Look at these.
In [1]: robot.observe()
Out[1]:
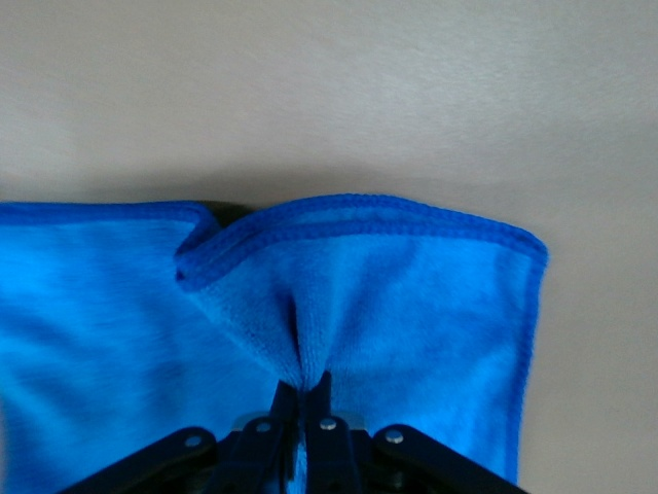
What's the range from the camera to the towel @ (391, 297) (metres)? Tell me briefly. Somewhere near 0.159 m.
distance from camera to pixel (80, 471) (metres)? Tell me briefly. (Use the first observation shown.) Around 0.182 m.
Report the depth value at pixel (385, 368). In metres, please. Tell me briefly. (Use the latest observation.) 0.165 m, roughly.
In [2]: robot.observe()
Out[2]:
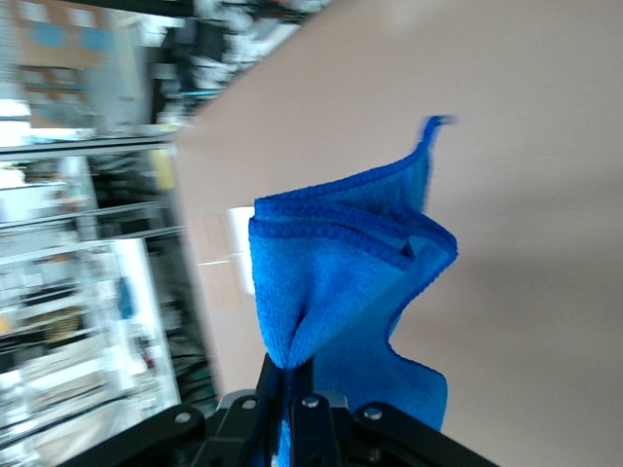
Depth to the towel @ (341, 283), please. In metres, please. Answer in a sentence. The depth is 0.141 m.
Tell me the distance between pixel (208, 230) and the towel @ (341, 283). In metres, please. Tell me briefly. About 1.208 m, straight-line.
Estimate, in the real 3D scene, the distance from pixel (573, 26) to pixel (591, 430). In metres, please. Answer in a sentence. I get 0.443 m.
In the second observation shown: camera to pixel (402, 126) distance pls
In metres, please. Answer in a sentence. It's 0.567 m away.
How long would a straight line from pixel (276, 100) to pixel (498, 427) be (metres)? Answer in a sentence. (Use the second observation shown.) My estimate is 0.725 m.
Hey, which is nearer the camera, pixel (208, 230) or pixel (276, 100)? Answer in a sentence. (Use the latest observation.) It looks like pixel (276, 100) is nearer.
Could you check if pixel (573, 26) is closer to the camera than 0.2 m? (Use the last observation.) No
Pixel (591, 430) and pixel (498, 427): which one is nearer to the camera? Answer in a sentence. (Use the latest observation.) Pixel (591, 430) is the nearer one.
